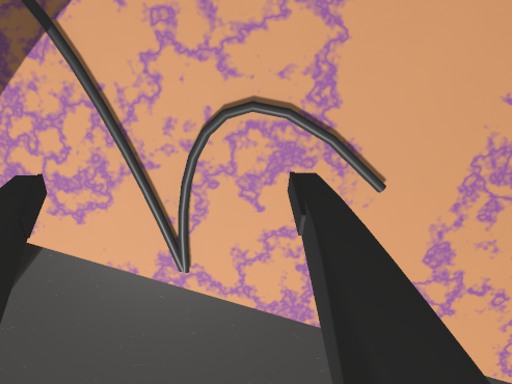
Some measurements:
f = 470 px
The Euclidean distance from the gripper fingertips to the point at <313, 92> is 138 mm.
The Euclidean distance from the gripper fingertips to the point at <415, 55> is 173 mm.
